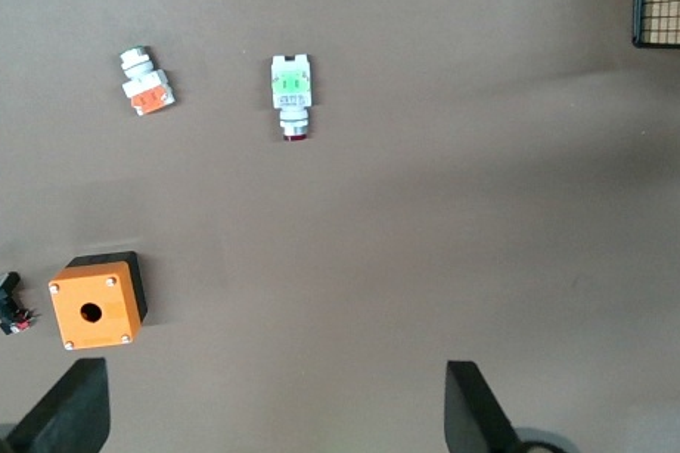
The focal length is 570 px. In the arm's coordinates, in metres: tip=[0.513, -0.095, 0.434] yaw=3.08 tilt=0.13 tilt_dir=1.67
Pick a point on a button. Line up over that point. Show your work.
Button: pixel (294, 93)
Going straight down, the gripper lands at: (294, 148)
Offset right in the image ~ 0.002 m
Offset up in the image ~ 0.058 m
Image right, in the arm's axes = (cos(yaw), sin(yaw)) = (cos(3.08), sin(3.08)) = (-0.998, 0.062)
Image up, in the arm's axes = (-sin(yaw), cos(yaw)) = (-0.062, -0.998)
Move = offset right * image right + offset up * image up = 0.002 * (-0.998, 0.062) + 0.058 * (-0.062, -0.998) = (-0.006, -0.058) m
Goal = tip + move = (0.513, -0.095) + (-0.006, -0.058) = (0.507, -0.153) m
Length of the move = sqrt((-0.006)**2 + (-0.058)**2) = 0.058 m
Lined up already (within 0.02 m)? 0.058 >= 0.02, so no
